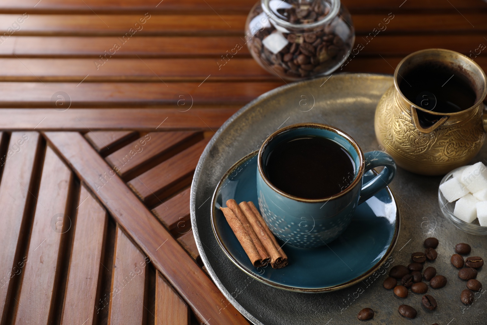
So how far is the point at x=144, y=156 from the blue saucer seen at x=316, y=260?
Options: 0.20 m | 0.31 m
0.20 m
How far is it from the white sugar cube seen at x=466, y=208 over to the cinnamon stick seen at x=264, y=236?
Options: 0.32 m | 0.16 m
0.16 m
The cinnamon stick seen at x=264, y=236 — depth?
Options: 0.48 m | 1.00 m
0.48 m
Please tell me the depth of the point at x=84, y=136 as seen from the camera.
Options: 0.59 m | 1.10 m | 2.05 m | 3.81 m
0.59 m
